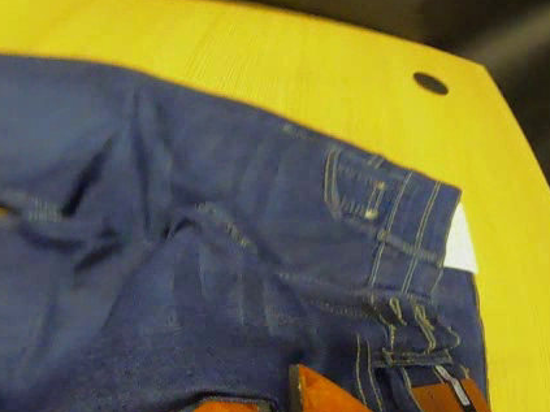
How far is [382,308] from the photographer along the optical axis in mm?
259

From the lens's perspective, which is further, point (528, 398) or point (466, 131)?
point (466, 131)

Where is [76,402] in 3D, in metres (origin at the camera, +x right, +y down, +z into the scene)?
(-0.101, 0.114, 0.173)

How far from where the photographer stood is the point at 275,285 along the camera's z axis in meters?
0.255

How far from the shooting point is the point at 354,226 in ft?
1.012

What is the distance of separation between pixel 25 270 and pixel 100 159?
4.47 inches

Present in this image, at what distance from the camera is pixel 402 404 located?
20.0 cm

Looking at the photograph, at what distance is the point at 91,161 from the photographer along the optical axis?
289mm

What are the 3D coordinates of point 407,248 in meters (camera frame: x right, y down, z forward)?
(0.101, 0.037, 0.303)

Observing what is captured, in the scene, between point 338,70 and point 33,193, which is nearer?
point 33,193

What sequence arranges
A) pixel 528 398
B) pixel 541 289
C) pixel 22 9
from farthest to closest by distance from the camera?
pixel 22 9, pixel 541 289, pixel 528 398

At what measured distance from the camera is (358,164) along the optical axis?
1.158 feet

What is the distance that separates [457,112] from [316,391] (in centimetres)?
48.9

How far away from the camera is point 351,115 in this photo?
1.428ft

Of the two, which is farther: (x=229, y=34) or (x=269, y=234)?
(x=229, y=34)

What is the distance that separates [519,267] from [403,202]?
136 millimetres

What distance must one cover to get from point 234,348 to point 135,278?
7.6cm

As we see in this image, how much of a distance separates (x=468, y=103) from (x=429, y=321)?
0.412m

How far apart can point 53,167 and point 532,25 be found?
0.749 metres

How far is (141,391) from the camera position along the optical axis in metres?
0.182

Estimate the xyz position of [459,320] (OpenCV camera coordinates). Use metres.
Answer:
(0.130, 0.092, 0.265)

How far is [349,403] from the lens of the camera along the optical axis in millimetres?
119

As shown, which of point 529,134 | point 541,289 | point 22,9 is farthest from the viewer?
point 529,134
